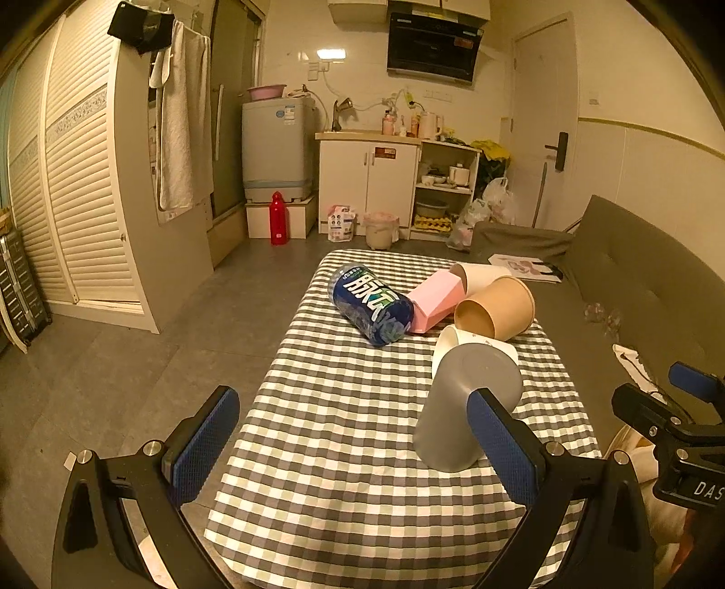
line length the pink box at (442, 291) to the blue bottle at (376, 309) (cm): 11.2
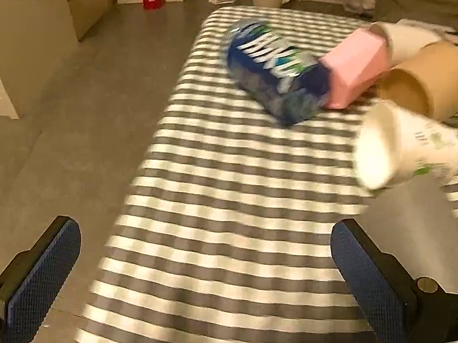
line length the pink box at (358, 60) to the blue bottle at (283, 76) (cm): 10.3
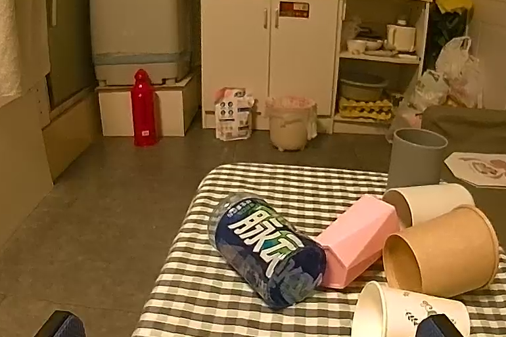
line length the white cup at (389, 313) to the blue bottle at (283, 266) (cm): 9.8
